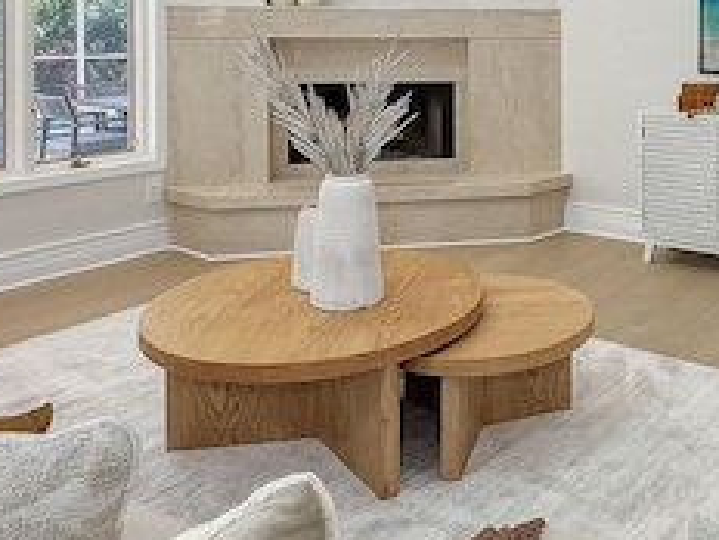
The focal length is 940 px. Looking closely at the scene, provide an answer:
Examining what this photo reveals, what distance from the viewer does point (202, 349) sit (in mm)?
2653

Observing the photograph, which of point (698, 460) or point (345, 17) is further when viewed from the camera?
point (345, 17)

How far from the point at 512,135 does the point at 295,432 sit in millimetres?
3258

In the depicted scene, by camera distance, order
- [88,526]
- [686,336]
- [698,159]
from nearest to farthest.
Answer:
[88,526]
[686,336]
[698,159]

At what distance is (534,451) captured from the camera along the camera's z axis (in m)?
2.81

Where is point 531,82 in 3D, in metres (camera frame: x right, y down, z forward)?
(1.07, -1.15, 5.60)

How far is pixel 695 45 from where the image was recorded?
491 cm

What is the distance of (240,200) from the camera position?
529 centimetres

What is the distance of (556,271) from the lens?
15.9 ft

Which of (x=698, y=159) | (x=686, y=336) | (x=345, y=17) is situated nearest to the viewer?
(x=686, y=336)

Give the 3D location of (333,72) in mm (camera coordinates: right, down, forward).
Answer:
(-137, -1197, 5664)

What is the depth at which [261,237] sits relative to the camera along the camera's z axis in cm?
541

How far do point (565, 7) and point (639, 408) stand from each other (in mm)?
3208

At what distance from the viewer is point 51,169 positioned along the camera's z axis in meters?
5.24

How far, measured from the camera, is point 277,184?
5542mm

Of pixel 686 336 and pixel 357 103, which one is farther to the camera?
pixel 686 336

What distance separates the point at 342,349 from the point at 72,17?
3.45m

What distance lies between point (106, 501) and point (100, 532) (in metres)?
0.03

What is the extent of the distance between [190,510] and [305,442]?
484mm

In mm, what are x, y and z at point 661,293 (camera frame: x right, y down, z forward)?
(1451, 109, 4362)

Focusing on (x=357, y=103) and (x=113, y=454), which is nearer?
(x=113, y=454)

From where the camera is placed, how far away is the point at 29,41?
5028 mm

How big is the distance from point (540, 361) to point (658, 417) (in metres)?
0.57
